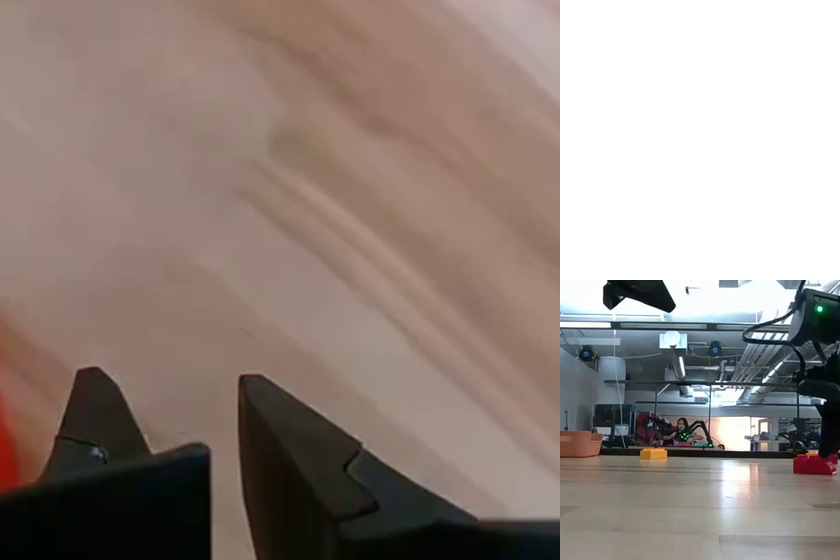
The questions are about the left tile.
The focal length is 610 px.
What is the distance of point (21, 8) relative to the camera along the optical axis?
0.415 feet

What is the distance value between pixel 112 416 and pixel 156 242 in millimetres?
56

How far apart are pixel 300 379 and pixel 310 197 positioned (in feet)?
0.130

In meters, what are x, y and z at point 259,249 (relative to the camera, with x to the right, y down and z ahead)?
(-0.005, -0.006, 0.134)

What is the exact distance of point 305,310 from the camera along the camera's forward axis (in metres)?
0.136

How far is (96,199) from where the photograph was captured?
129mm

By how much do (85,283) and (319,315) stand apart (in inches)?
2.04

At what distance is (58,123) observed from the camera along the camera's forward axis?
12.8 cm

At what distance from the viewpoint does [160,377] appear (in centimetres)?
13.1

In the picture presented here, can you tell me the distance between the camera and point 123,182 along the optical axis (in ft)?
0.426

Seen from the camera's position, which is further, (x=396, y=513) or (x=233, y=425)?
(x=233, y=425)

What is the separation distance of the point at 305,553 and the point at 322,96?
0.096 meters

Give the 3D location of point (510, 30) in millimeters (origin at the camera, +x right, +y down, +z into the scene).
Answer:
(49, -54, 141)

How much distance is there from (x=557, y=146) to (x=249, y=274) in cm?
7.2

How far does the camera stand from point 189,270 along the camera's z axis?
0.433ft

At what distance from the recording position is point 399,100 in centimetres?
13.8

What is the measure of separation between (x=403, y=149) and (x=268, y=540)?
87mm

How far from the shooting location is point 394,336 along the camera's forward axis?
0.454ft

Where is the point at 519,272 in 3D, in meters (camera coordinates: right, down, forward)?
(0.051, -0.001, 0.142)

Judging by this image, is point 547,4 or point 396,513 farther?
point 547,4
